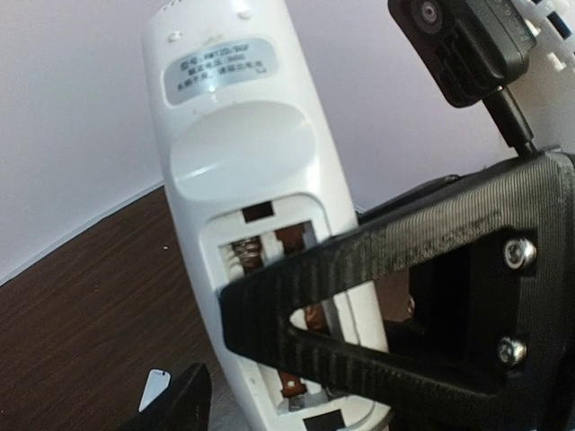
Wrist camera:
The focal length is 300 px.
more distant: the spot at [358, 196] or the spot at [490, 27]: spot at [358, 196]
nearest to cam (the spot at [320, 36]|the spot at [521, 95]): spot at [521, 95]
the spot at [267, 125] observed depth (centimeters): 6.4
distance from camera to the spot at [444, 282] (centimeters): 8.4
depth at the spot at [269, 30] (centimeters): 6.4
